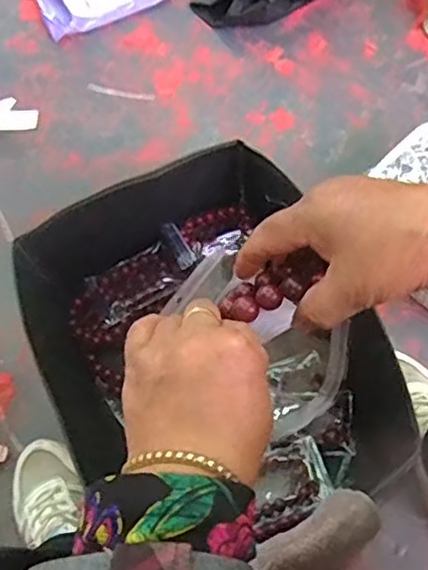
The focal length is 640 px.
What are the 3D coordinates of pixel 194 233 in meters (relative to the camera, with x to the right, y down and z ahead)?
(-0.024, -0.065, 0.819)

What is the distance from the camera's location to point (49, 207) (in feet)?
3.103

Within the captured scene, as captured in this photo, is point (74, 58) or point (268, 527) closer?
point (268, 527)

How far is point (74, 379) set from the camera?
2.379 feet

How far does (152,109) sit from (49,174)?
0.619 ft

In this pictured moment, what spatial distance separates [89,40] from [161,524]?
3.206 feet

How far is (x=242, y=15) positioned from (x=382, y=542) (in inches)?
31.85

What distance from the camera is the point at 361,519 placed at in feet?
1.831

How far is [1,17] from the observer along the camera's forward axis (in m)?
1.131

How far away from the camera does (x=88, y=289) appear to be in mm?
824

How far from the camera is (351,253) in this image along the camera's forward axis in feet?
0.991

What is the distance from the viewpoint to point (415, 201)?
29.4 centimetres

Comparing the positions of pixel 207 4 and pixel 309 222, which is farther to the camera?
pixel 207 4

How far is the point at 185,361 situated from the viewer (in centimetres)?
30.3

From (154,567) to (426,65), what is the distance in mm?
964

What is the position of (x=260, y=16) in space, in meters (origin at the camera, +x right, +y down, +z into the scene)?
(0.075, -0.430, 1.046)

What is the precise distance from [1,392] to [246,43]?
0.676 m

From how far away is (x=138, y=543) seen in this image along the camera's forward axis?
26.0 cm

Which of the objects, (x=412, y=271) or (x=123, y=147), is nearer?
(x=412, y=271)

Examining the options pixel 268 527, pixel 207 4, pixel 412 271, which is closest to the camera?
pixel 412 271

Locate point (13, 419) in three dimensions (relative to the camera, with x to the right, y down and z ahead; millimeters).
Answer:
(-253, 169, 807)

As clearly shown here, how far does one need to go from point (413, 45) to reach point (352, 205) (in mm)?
851

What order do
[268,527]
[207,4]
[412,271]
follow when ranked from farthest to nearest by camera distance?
[207,4], [268,527], [412,271]
